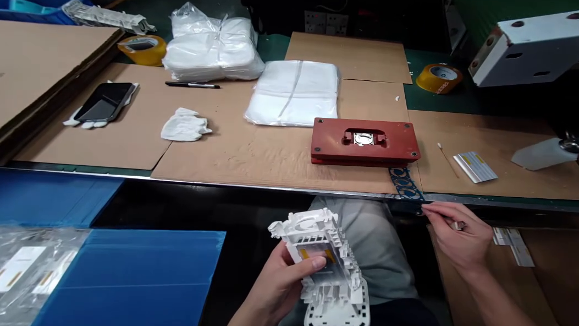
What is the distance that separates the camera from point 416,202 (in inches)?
10.38

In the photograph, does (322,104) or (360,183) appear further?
(322,104)

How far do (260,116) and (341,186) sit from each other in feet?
0.936

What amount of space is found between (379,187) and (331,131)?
0.182 meters

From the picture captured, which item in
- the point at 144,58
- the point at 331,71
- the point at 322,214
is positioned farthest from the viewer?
the point at 144,58

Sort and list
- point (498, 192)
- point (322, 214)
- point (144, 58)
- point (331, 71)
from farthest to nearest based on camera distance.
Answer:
point (144, 58)
point (331, 71)
point (498, 192)
point (322, 214)

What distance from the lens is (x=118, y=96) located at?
1.715 feet

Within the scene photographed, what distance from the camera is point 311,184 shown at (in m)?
0.358

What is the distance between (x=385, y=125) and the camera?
1.100 ft

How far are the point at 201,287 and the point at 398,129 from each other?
1.796ft

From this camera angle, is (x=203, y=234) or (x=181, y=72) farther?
(x=181, y=72)

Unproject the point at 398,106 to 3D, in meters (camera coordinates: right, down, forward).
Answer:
(0.297, -0.208, 0.433)

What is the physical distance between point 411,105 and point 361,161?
30.4 cm

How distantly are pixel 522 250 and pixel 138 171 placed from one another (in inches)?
48.81

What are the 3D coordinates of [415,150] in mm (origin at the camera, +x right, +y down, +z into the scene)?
(240, -32, 296)

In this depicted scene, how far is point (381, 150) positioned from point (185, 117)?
1.446 ft

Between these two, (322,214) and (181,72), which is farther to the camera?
(181,72)

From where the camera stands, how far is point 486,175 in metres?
0.297

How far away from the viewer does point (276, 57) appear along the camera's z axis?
57.7 centimetres

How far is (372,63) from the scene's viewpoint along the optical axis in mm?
517

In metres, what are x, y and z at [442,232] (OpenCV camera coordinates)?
(0.227, 0.140, 0.221)

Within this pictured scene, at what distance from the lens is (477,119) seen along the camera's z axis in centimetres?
38.9

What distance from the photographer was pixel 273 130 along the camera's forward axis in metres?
0.437
